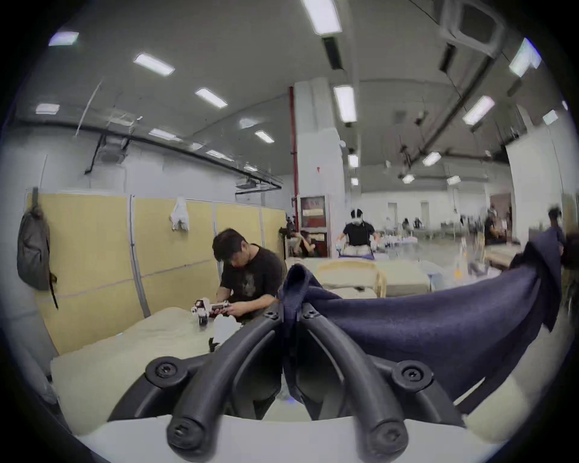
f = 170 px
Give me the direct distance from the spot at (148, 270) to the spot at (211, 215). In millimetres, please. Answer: 1003 mm
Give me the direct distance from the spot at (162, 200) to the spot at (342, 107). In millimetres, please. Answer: 3521 mm
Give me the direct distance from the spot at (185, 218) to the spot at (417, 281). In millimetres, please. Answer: 2366 mm
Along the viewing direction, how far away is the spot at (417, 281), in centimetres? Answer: 129 cm
